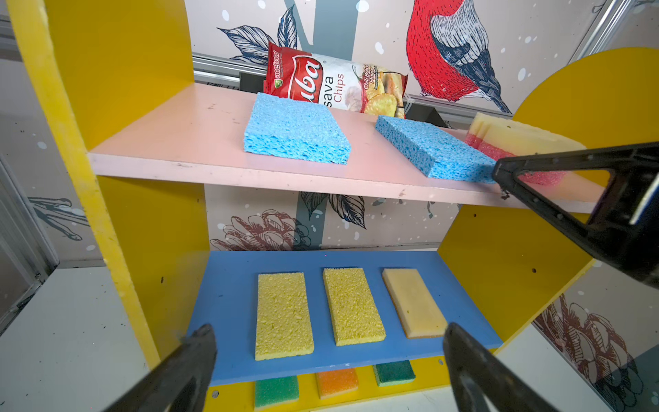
### Is the pale yellow sponge at pixel x=285, y=338 too wide for a 100 mm grip?
No

### To drag the green sponge at pixel x=278, y=391 across to the blue sponge at pixel x=291, y=129, does it go up or down in the image?
Up

### When the blue sponge at pixel x=291, y=129 is moved over to the green sponge at pixel x=278, y=391, does it end up farther from the camera or closer to it?
Farther

### Imagine the robot picked up the pale yellow sponge at pixel x=285, y=338 and placed it at the blue sponge at pixel x=291, y=129. Would it have moved the object closer to the camera or farther from the camera?
Closer

